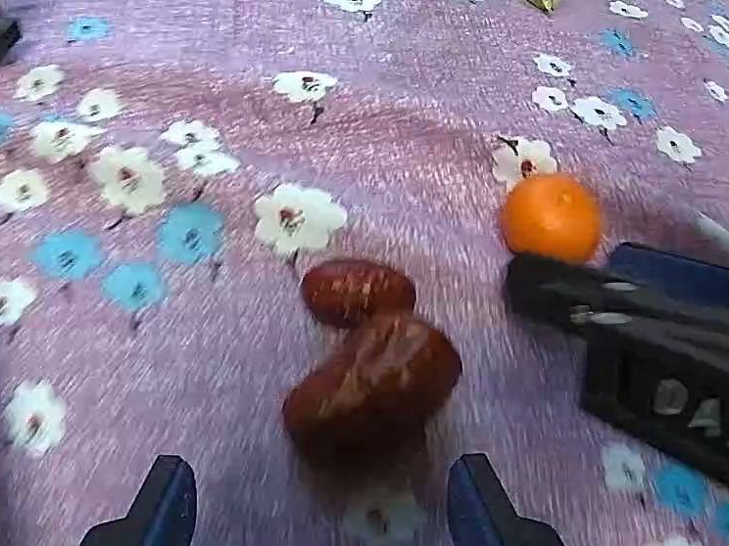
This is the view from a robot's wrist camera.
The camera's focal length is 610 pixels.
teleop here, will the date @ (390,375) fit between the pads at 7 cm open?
yes
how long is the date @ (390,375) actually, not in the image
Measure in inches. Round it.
2 in or so.
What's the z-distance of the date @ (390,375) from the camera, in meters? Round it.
The depth is 0.15 m.
